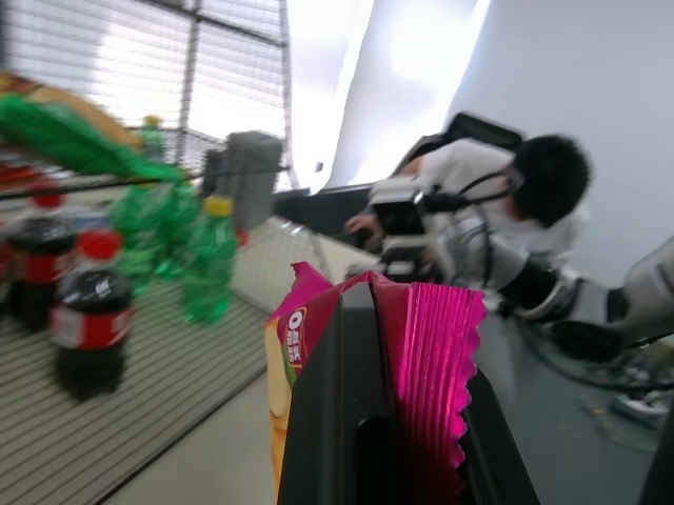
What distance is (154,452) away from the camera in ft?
1.114

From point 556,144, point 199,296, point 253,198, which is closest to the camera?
point 199,296

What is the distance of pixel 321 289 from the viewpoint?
165 mm

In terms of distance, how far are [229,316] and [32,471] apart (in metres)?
0.268

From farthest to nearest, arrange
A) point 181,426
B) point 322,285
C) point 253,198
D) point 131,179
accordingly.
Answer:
point 253,198 > point 181,426 > point 131,179 > point 322,285

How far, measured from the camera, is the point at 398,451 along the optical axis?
0.062 metres

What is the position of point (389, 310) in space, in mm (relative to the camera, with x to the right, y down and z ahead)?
(9, 10, 75)

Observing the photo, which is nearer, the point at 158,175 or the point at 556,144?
the point at 158,175

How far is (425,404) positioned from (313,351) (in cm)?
2.2

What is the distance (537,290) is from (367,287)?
0.398 m

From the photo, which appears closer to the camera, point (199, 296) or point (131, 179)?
point (131, 179)

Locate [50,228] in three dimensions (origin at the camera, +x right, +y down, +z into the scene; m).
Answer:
(-0.270, -0.025, 0.385)

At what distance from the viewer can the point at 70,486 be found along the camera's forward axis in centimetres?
29.8

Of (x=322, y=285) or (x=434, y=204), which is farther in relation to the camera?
(x=434, y=204)

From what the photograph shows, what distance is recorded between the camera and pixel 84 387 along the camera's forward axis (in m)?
0.359

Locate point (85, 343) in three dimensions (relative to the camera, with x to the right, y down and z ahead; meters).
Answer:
(-0.209, 0.074, 0.340)

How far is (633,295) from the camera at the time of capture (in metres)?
0.392

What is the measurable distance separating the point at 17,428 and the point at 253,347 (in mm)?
233

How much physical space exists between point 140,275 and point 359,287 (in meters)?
0.490

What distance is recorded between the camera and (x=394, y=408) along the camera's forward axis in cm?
6.0

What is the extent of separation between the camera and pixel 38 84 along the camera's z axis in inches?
10.23

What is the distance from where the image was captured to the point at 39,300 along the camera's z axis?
16.01 inches

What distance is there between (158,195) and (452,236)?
376mm
